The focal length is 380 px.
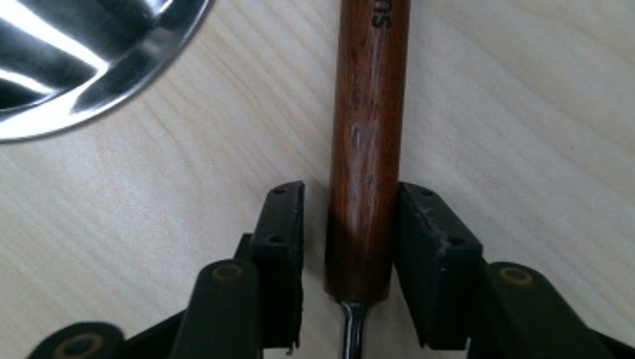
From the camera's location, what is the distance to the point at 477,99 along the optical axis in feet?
0.37

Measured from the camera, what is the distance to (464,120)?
0.374 feet

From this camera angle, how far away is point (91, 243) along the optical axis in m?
0.11

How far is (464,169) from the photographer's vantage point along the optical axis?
11.4cm

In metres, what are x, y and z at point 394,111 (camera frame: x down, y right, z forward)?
(-0.015, 0.017, 0.084)

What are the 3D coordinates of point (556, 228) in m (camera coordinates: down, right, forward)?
(0.015, 0.072, 0.115)

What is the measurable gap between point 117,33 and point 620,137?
15.2 centimetres

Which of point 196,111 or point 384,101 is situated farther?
point 196,111

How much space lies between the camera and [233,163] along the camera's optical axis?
0.371 ft

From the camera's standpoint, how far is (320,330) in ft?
0.38

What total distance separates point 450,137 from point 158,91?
89 millimetres

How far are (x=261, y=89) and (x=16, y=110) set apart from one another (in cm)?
7.2

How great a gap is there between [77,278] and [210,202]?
4.7cm

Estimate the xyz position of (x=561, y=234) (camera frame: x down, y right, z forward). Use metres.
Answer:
(0.017, 0.074, 0.115)

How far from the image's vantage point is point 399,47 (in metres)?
0.08

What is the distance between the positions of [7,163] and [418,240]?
0.12 meters

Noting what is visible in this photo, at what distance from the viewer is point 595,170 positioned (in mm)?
114

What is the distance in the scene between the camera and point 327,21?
4.45 inches

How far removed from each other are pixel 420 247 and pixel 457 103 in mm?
56

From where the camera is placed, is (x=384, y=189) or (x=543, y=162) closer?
(x=384, y=189)
